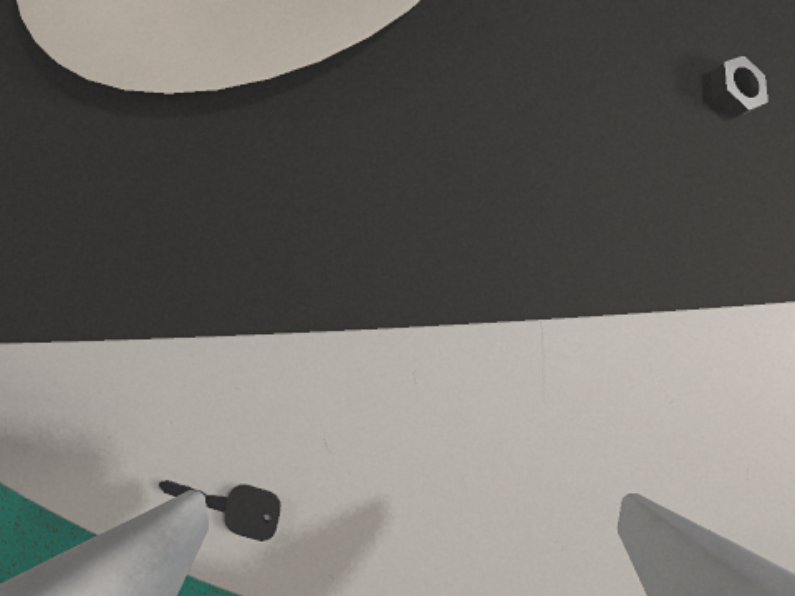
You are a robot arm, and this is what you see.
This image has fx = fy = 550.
* **the nut distance from fingertips (centimeters):** 25
* **the key left-right relation to gripper:** left
* **gripper advance needed to reach the key (centimeters):** 8
* **sideways move to point [227, 439] (centimeters; count right as positive):** -8
